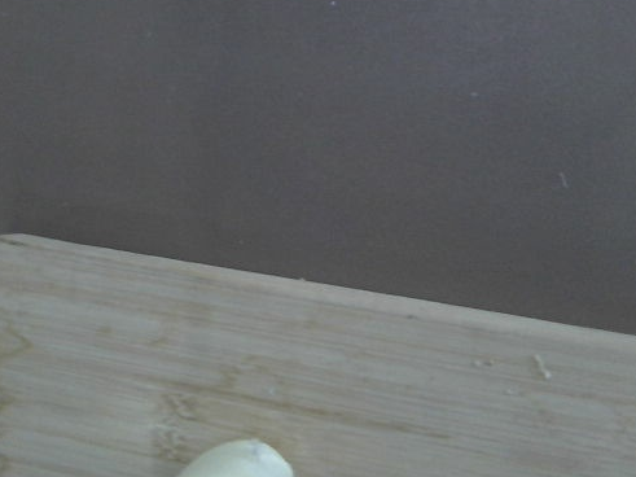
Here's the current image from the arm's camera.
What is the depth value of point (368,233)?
Roughly 8.1 in
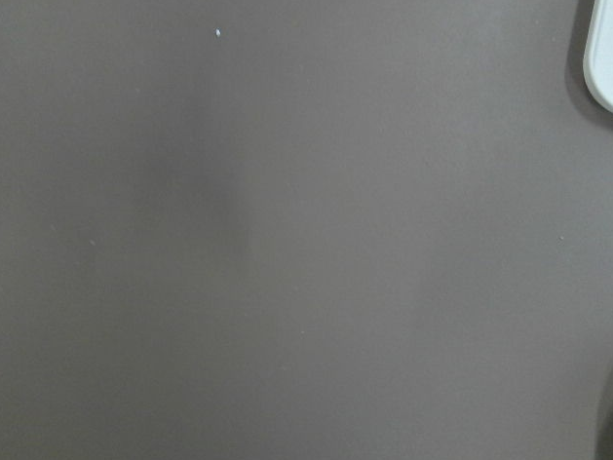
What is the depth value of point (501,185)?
Roughly 12.4 in
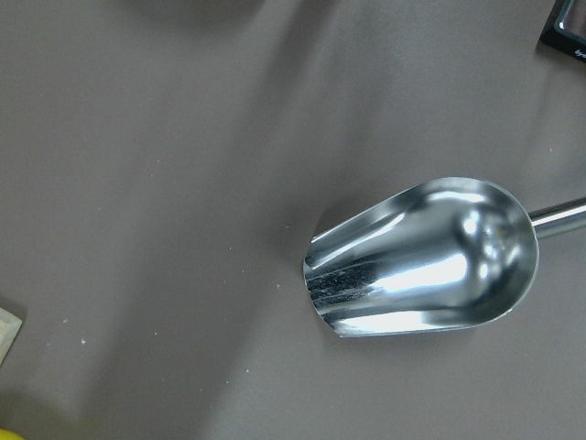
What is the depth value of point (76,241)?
Roughly 11.8 in
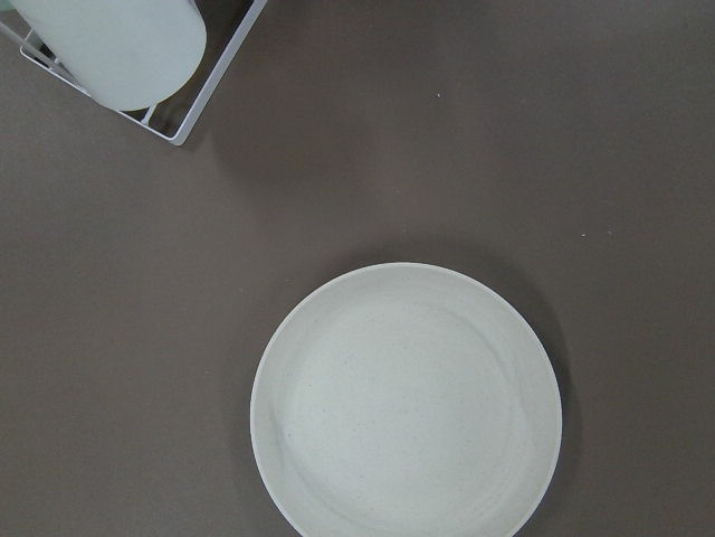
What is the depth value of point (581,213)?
Roughly 14.4 in
